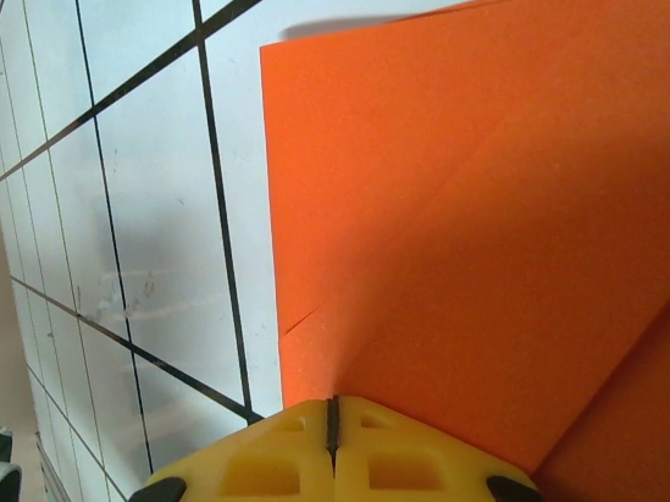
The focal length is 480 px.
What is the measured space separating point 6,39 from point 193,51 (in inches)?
11.06

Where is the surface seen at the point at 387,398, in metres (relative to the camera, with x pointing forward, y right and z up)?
(0.085, 0.009, -0.026)

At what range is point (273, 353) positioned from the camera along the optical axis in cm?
11.6

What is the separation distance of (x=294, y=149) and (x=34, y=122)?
26.9 centimetres

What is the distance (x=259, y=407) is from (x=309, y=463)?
0.063 m

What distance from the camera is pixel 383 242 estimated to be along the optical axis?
80 mm

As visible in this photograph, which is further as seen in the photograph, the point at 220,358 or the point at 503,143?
the point at 220,358

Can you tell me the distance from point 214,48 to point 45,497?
667 millimetres

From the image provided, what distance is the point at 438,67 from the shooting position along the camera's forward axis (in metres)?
0.067

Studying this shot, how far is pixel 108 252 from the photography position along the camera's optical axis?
211 mm

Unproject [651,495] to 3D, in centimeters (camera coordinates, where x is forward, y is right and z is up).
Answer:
(5.6, 3.7, -2.8)

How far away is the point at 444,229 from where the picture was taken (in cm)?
7.1

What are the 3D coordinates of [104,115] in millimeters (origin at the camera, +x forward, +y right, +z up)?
(185, -90, 53)

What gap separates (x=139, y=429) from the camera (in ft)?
0.716

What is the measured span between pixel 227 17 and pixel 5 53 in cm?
31.2

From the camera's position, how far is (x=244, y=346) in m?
0.127

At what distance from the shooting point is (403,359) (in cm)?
8.1

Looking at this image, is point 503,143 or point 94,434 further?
point 94,434

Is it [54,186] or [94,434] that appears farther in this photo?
[94,434]

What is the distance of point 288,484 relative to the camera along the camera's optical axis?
7.2cm

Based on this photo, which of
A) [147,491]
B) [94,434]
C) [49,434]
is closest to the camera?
[147,491]

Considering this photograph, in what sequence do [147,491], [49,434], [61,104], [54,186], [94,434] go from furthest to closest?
[49,434] > [94,434] > [54,186] > [61,104] > [147,491]

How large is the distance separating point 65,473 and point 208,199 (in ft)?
1.430
